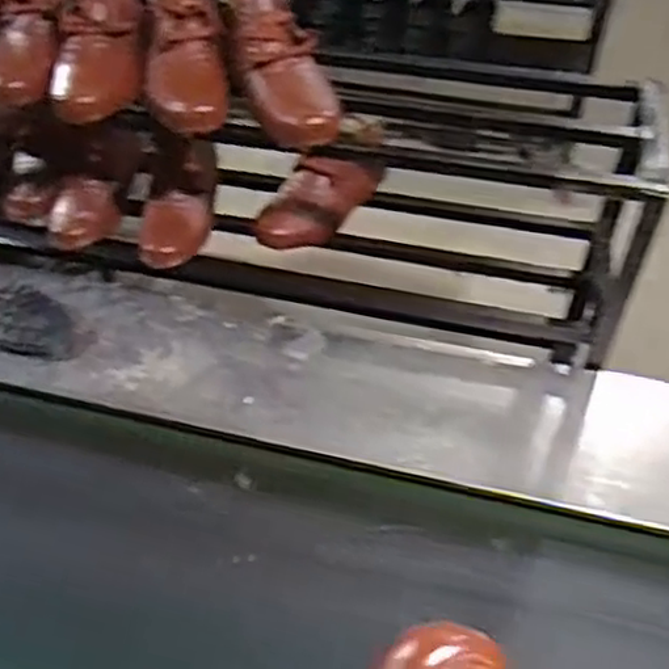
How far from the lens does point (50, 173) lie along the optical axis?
1271mm

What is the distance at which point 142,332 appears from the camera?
120.9 cm

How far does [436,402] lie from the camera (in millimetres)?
1154

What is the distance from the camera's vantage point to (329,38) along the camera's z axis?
277.9cm

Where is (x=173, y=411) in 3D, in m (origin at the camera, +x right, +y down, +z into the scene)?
(-0.217, 0.103, 1.147)

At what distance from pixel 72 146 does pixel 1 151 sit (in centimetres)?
11.4

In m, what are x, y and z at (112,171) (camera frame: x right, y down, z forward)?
(-0.333, -0.245, 1.258)

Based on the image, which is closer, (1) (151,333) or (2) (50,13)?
(2) (50,13)

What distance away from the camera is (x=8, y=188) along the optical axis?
4.182 feet

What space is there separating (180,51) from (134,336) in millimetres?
402

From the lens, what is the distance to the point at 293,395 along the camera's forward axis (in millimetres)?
1149

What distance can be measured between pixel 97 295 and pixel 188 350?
177mm

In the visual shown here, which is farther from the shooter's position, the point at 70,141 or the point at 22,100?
the point at 70,141

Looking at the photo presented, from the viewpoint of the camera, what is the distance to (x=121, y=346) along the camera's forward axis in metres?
1.19

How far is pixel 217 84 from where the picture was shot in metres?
1.03

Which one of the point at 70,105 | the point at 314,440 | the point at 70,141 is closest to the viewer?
the point at 70,105

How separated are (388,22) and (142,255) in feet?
6.05

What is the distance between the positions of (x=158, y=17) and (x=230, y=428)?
53.4 centimetres

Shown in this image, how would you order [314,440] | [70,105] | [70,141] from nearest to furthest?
[70,105]
[314,440]
[70,141]

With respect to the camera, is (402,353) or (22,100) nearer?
(22,100)

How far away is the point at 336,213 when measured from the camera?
127.7 centimetres

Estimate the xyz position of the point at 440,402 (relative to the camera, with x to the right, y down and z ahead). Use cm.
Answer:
(13.8, 8.9, 115.2)

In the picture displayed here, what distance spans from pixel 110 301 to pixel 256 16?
46.2 centimetres
